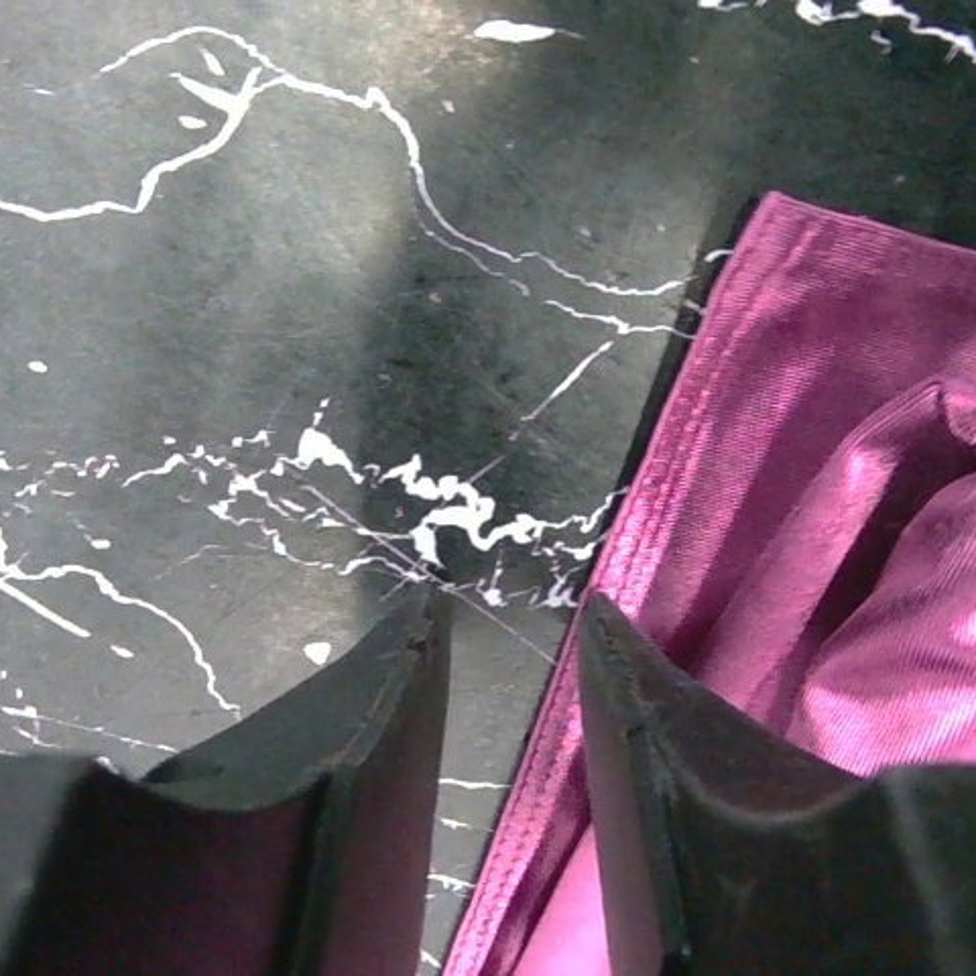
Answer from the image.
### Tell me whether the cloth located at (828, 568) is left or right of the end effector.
Right

